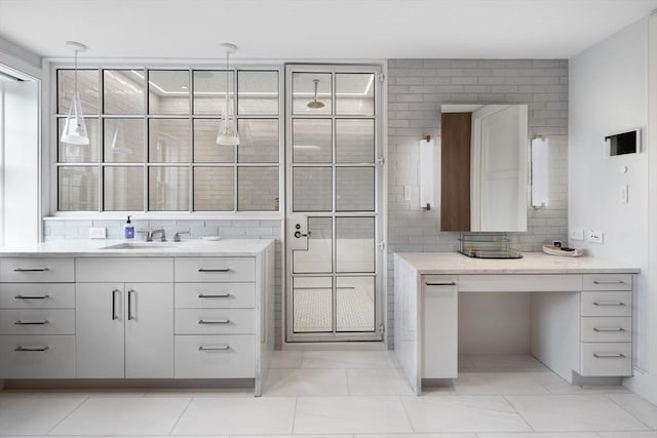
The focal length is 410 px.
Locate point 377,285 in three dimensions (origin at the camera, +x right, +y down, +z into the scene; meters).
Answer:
(0.44, 0.60, 3.67)

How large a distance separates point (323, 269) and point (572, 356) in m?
2.01

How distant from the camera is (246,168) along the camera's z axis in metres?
3.63

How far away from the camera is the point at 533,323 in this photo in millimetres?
3525

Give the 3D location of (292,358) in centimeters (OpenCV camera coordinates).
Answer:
(-31, 118, 343)

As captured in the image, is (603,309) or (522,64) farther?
(522,64)

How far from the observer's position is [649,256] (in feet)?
8.77

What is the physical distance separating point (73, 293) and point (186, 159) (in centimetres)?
142

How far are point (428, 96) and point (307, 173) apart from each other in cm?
125

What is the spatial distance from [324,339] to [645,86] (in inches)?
120

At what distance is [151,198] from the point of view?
11.8 ft

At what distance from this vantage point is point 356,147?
366 cm

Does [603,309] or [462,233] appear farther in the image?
[462,233]

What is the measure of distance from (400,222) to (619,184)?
1.60 metres

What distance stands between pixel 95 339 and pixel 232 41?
2.39 metres

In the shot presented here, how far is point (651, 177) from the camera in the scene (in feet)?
8.64

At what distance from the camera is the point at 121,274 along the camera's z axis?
9.10ft

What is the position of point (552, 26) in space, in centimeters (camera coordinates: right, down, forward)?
(158, -136, 287)

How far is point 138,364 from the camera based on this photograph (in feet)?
9.11

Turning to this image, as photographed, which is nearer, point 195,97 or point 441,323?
point 441,323

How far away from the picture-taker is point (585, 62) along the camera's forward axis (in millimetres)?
3271
